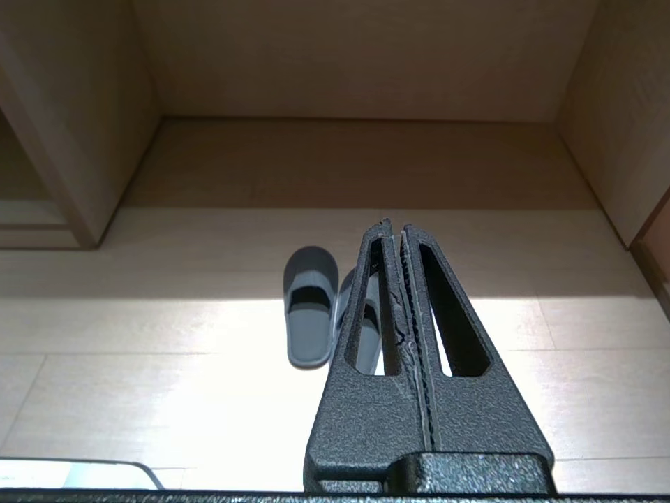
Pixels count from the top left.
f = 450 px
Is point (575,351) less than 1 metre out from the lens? yep
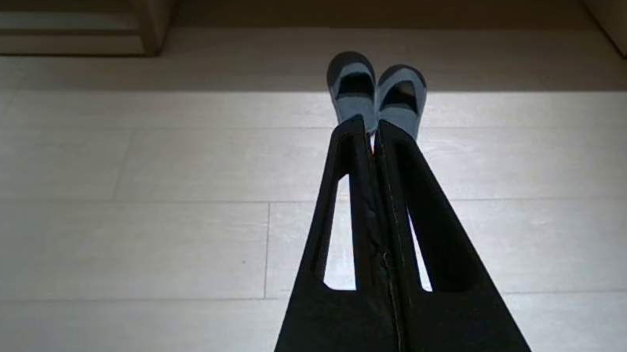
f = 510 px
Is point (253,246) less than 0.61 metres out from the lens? nope
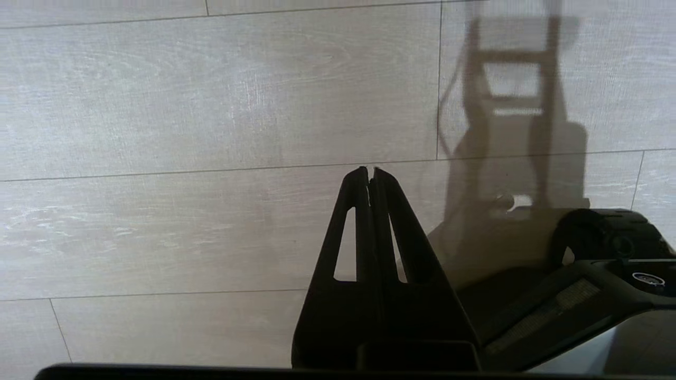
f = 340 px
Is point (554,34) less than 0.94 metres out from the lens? yep
